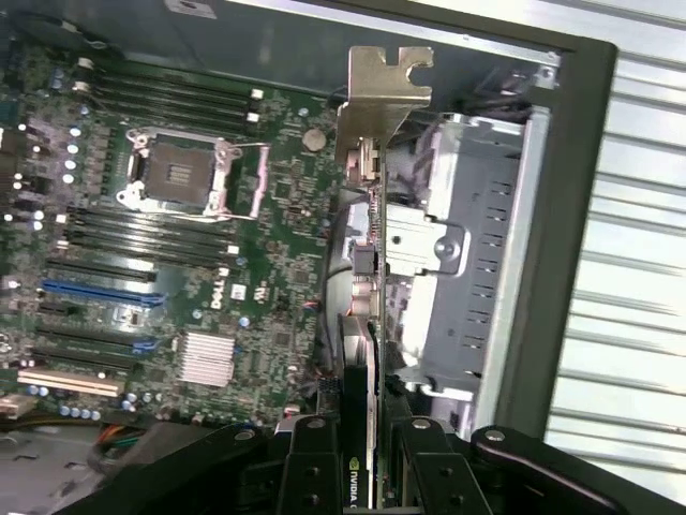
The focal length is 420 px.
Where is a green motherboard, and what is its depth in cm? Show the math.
Position in the image: (169, 310)
Opposite edges: (135, 412), (180, 70)
Apparent span = sqrt((180 - 135)^2 + (412 - 70)^2) = 345 px
True span ≈ 30.5 cm
Distance = focal length * true span / apparent span = 420 * 30.5 / 345 = 37.1 cm
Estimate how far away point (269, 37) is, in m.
0.281
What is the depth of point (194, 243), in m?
0.376
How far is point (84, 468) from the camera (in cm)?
32.3
